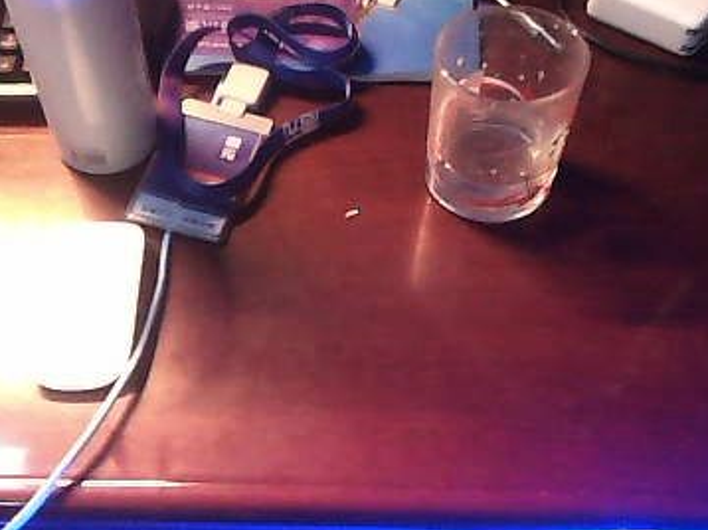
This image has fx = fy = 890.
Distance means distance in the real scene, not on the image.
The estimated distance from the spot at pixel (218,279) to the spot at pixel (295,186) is 3 in.
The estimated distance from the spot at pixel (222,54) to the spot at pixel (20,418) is 11 in.
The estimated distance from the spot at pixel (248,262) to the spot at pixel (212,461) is 5 in.
